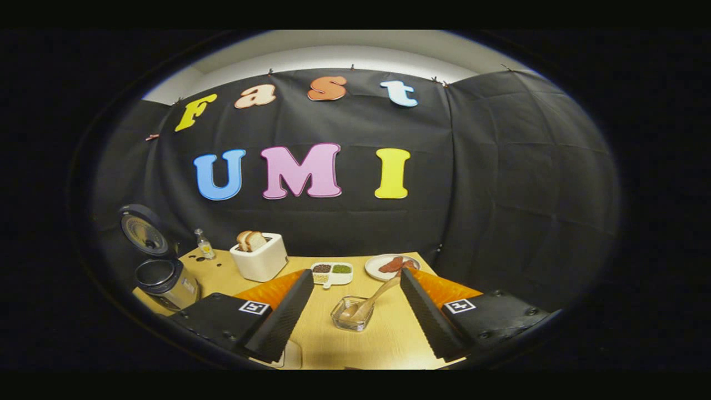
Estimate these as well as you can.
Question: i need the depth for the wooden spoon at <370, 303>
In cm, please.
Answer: 31.2 centimeters

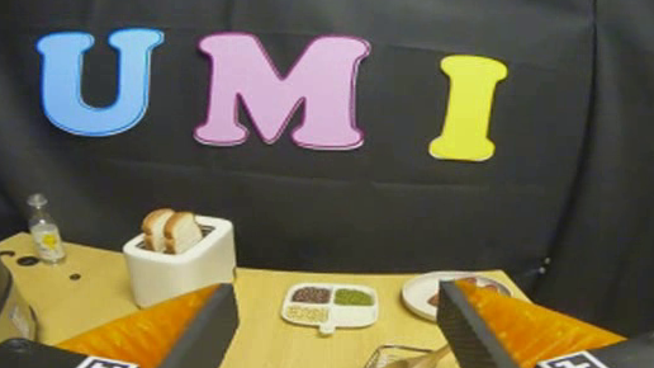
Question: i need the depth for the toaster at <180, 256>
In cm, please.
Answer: 51.4 centimeters

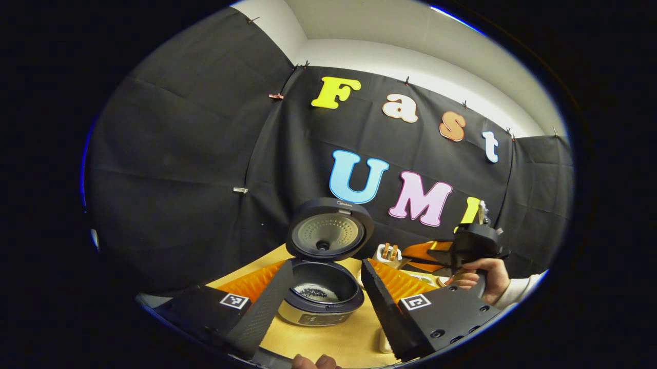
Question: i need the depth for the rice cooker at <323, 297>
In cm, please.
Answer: 41.4 centimeters

